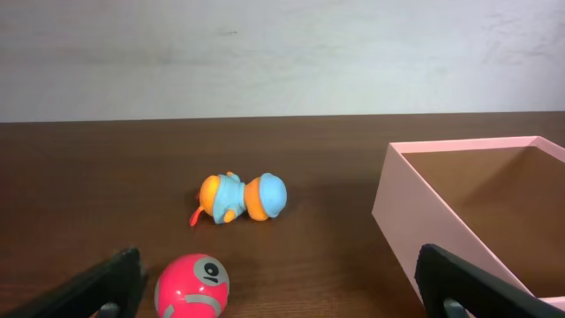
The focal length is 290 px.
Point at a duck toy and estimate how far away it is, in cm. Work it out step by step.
Pixel: (228, 197)
Edge pixels: (198, 199), (286, 193)
Apparent size = √((286 - 198)² + (199 - 193)²) = 88 px
True size ≈ 10.5 cm
Depth = focal length × true size / apparent size = 290 × 10.5 / 88 = 34.6 cm
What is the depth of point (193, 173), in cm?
43.7
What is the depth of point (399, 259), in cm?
30.1
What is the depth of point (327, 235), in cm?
33.5
